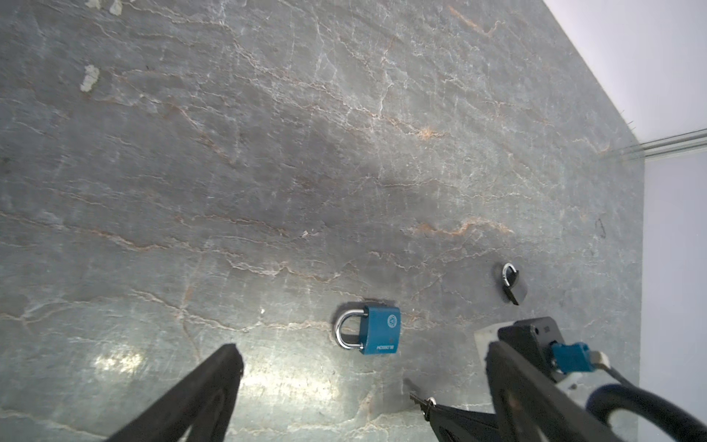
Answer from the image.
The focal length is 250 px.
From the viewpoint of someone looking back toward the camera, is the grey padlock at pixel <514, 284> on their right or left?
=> Left.
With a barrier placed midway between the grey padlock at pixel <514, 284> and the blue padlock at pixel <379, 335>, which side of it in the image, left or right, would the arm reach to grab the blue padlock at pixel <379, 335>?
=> Left.
